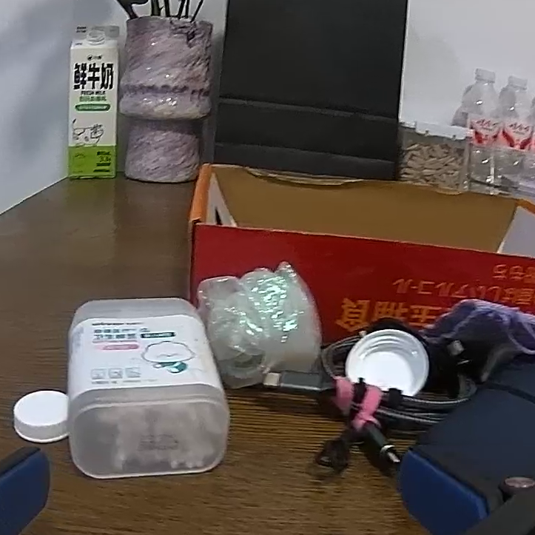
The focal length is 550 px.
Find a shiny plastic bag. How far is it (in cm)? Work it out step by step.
Pixel: (259, 319)
Edges: (248, 272), (272, 373)
Span in the image = √((272 - 248)² + (373 - 272)²) = 104 px
Actual span ≈ 5.1 cm
Depth = focal length × actual span / span in the image = 550 × 5.1 / 104 = 27.0 cm
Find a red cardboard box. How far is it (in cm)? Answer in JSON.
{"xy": [422, 278], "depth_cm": 29.8}
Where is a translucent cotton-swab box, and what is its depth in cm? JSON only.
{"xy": [145, 385], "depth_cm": 20.8}
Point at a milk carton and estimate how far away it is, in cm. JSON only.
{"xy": [91, 104], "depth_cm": 75.1}
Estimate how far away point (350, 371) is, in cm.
26.4
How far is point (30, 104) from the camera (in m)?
0.852
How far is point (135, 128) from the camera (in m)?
0.760
